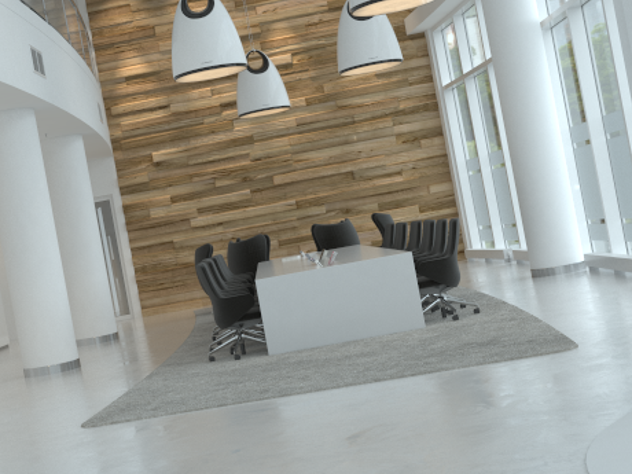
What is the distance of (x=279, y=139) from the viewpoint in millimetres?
22823

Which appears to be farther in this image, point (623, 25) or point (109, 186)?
point (109, 186)

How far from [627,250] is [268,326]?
520cm

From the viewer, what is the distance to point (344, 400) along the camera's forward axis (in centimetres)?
800

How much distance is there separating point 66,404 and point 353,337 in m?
2.80

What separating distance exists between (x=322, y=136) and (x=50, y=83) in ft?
30.2

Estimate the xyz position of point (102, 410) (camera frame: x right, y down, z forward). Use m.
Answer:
(-1.69, 1.37, 9.57)

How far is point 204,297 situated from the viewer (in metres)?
22.9

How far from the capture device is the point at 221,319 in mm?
11750

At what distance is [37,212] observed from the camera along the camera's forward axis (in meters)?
13.9

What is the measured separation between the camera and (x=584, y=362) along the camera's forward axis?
7.91 metres

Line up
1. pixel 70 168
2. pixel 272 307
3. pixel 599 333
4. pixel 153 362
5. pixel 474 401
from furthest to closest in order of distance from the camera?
pixel 70 168 > pixel 153 362 > pixel 272 307 > pixel 599 333 > pixel 474 401

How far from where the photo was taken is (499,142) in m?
20.2

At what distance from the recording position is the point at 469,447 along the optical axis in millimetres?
5853

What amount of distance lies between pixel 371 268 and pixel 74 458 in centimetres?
469

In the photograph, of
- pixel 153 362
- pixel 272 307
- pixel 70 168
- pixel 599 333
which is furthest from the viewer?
pixel 70 168

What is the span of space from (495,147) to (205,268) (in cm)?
983

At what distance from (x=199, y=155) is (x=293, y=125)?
6.04ft

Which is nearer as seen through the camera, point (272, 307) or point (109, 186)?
point (272, 307)

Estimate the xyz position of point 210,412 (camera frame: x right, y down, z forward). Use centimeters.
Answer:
(-73, 123, 847)

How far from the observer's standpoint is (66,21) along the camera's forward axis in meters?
16.9

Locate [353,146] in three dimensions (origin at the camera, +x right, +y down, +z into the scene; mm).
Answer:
(690, -1690, 22849)

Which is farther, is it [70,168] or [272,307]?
[70,168]
